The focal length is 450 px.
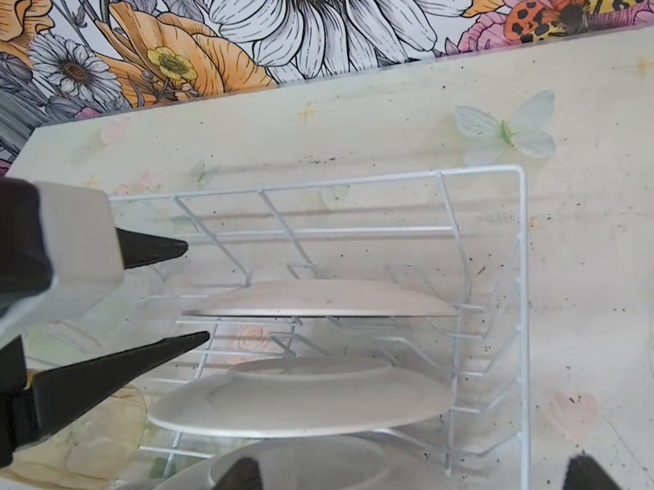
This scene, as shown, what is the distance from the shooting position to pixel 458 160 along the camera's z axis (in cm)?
43.2

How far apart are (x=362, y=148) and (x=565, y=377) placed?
301 millimetres

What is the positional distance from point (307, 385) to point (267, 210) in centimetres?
30.0

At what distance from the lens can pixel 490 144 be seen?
42.3cm

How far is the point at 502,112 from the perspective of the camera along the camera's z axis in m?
0.433

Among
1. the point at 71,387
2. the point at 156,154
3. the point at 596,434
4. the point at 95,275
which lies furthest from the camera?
the point at 156,154

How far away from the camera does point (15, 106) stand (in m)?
0.853

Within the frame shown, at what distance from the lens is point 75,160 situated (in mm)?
736

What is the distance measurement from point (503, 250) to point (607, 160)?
122 millimetres

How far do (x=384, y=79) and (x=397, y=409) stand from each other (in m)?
0.411

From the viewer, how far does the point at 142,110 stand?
72.8 cm

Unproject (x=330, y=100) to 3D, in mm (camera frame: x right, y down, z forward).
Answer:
(8, -167, 558)

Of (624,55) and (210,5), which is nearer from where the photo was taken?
(624,55)

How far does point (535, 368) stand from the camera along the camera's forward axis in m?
0.311

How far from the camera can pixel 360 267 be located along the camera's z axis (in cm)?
42.7

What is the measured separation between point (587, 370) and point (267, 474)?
0.221 meters

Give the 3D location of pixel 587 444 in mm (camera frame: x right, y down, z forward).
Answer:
(172, 124, 275)

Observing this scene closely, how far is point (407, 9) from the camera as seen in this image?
1.630 ft

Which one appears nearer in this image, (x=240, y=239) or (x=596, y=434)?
(x=596, y=434)

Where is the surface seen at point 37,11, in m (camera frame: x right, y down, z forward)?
(-0.365, -0.288, 0.657)

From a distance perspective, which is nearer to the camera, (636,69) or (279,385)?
(279,385)

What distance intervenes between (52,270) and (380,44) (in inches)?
19.52

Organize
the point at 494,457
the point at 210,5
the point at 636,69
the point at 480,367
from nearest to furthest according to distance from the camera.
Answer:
the point at 494,457 → the point at 480,367 → the point at 636,69 → the point at 210,5
